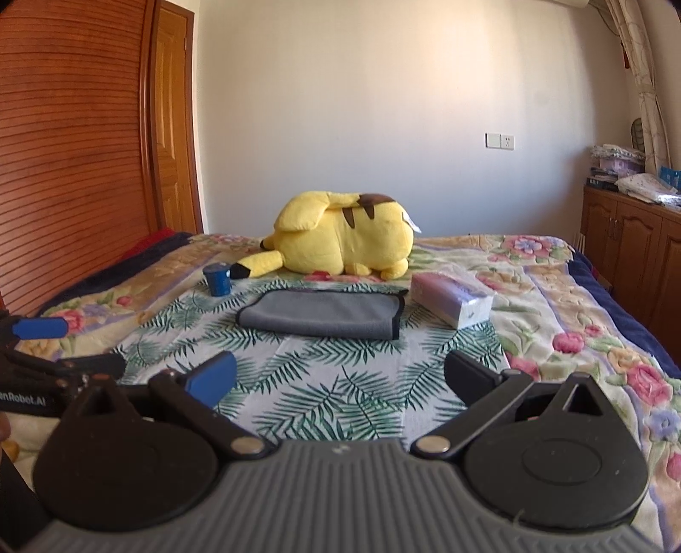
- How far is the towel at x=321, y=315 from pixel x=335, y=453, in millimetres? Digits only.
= 523
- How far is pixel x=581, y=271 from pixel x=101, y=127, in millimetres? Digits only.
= 1576
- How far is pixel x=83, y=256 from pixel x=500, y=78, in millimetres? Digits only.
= 2090
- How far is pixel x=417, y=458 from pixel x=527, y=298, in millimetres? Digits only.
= 732
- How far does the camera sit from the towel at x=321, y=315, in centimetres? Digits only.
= 57.4
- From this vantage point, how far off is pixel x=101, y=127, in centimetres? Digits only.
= 68.7
